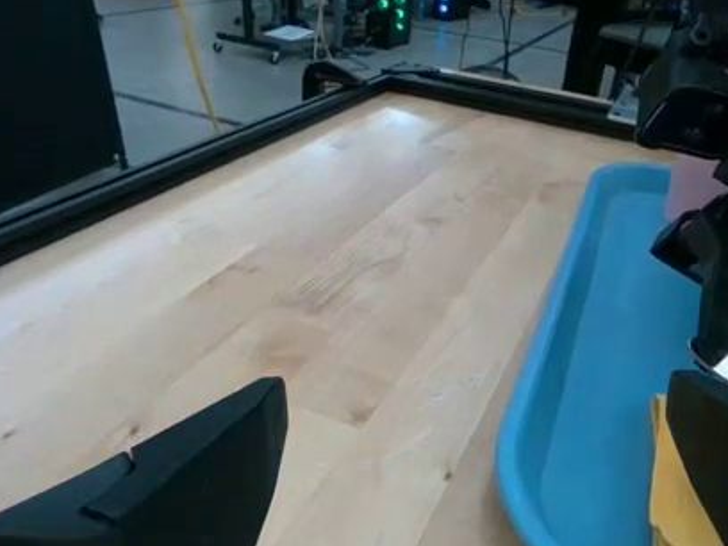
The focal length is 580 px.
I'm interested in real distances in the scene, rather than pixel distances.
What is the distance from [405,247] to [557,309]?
0.447ft

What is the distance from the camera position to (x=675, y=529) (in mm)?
196

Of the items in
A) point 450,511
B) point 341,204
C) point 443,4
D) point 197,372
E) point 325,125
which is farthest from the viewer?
point 443,4

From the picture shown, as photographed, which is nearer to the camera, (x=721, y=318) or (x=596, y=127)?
(x=721, y=318)

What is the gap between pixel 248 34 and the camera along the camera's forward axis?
462.0cm

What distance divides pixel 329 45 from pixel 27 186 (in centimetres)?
316.1

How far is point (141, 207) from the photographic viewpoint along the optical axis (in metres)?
0.455

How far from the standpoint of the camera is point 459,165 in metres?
0.559

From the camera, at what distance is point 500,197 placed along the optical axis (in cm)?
49.7

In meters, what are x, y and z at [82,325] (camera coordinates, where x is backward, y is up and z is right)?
(-0.330, -0.029, -0.153)

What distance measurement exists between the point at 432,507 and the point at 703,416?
0.163 m

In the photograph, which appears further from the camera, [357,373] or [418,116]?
[418,116]

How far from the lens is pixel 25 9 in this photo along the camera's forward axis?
84.97 inches

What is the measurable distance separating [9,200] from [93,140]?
0.440 meters

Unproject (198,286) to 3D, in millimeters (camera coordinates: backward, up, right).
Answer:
(-366, -8, -100)

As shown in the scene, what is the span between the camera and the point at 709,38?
9.27 inches

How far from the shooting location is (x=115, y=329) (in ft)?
1.079

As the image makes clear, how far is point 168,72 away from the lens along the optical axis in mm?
3981

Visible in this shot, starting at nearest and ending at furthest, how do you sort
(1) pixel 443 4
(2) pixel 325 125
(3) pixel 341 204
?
1. (3) pixel 341 204
2. (2) pixel 325 125
3. (1) pixel 443 4

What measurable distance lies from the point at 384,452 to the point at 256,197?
27.8 cm

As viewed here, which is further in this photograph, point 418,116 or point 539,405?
point 418,116

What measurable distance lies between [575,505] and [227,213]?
1.071 feet

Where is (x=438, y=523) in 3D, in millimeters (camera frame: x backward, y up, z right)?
(-226, -100, 30)
